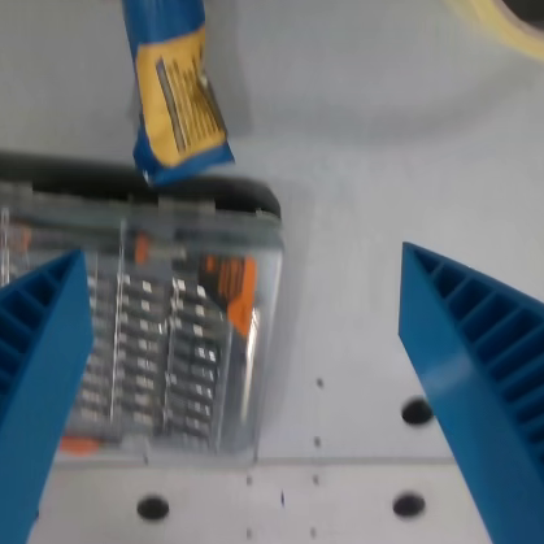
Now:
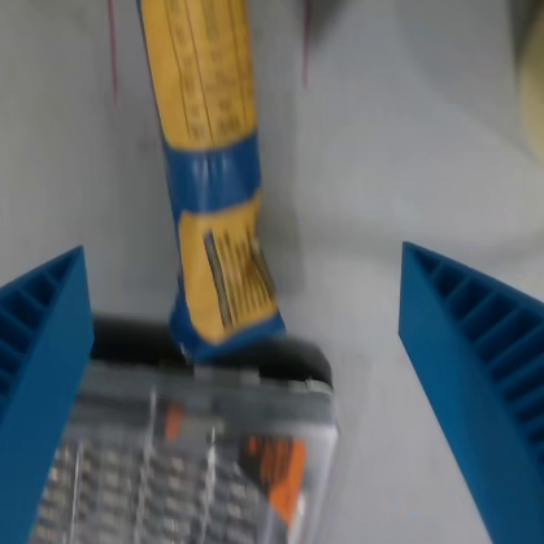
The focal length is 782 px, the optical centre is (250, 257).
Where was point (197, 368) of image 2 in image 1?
[161, 199]
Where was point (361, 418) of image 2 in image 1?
[308, 251]
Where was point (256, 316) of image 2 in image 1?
[206, 143]
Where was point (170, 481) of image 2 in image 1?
[142, 304]
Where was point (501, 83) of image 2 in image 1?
out of view
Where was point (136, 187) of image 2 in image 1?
[100, 38]
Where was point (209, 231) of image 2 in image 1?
[160, 59]
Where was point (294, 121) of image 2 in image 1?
out of view
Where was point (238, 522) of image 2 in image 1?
[203, 341]
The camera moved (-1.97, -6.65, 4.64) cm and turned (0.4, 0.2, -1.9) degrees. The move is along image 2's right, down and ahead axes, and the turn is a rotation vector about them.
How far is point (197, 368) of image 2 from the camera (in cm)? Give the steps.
Same point in image 1: (161, 199)
Lens distortion: small
With the camera's turn undone = (161, 199) rotated by (-0.4, -0.2, 1.9) degrees = (160, 202)
Parallax in y = 202 - 368 = -166 px
Pixels from centre = 202 - 257 = -55 px
Depth = (focal length * move down - pixels from centre * move ahead) / parallax = (782 * (-6.65) - (-55) * 4.64) / (-166) = (-5200.3 - (-255.2)) / (-166) = -4945.1 / (-166) = 29.8 cm
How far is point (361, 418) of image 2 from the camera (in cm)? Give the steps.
Same point in image 1: (308, 251)
Lens distortion: small
With the camera's turn undone = (308, 251) rotated by (-0.4, -0.2, 1.9) degrees = (305, 258)
Parallax in y = 258 - 418 = -160 px
Pixels from centre = 258 - 257 = 1 px
Depth = (focal length * move down - pixels from centre * move ahead) / parallax = (782 * (-6.65) - 1 * 4.64) / (-160) = (-5200.3 - 4.64) / (-160) = -5204.94 / (-160) = 32.5 cm
